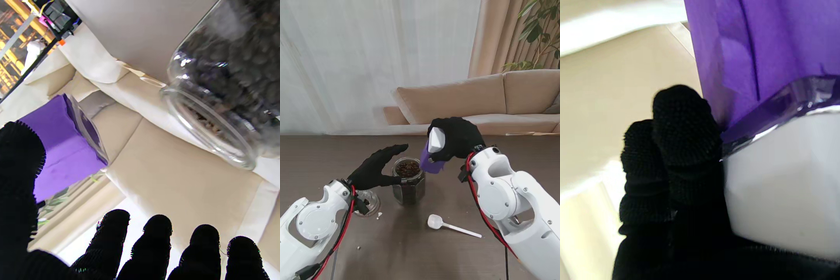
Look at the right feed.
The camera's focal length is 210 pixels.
the surface at (571, 154) distance to camera:
0.355 m
the surface at (583, 13) distance to camera:
0.379 m
the surface at (610, 118) distance to camera:
0.374 m
the surface at (670, 80) distance to camera:
0.405 m
the surface at (687, 39) distance to camera:
0.429 m
the surface at (680, 61) distance to camera:
0.417 m
sensor-to-surface at (637, 13) distance:
0.401 m
